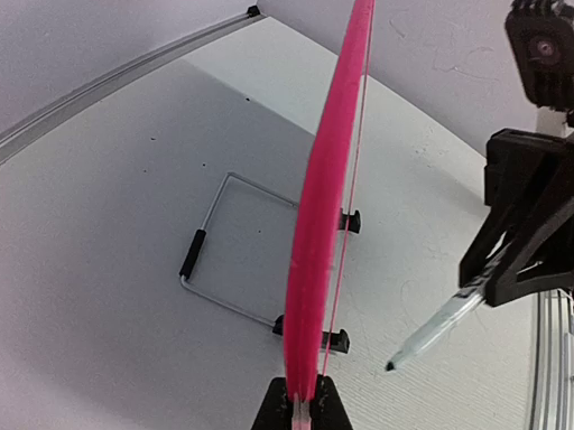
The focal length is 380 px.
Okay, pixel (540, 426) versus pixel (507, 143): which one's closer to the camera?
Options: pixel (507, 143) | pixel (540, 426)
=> pixel (507, 143)
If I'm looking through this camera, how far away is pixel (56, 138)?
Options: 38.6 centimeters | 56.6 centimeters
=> 38.6 centimeters
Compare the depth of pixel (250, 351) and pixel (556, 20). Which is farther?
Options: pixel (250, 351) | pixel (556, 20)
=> pixel (250, 351)
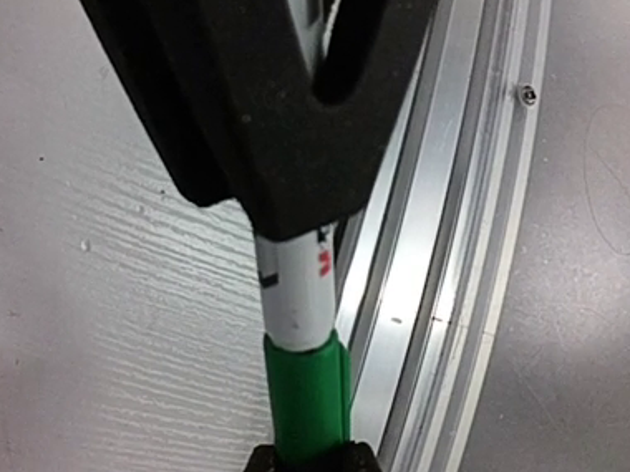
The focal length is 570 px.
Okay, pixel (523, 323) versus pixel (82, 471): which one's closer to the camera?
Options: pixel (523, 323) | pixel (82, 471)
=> pixel (82, 471)
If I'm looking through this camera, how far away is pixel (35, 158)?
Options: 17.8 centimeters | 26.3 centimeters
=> 17.8 centimeters
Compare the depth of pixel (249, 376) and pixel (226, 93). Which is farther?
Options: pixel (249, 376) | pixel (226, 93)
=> pixel (249, 376)
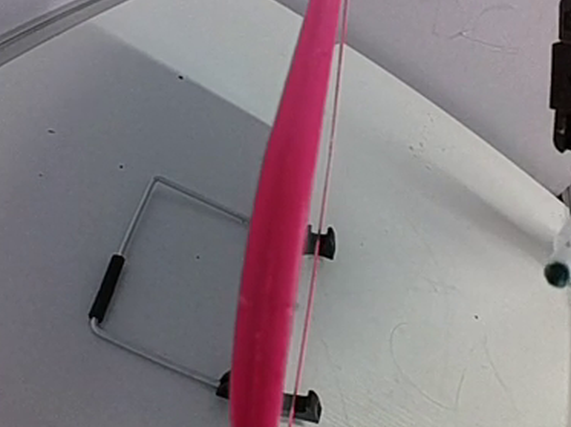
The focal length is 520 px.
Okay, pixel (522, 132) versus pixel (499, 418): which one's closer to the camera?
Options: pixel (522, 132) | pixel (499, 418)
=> pixel (499, 418)
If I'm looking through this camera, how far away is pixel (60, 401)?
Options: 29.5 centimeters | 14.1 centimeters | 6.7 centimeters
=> 29.5 centimeters
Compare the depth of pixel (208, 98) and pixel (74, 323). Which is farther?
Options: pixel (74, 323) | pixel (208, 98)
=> pixel (208, 98)
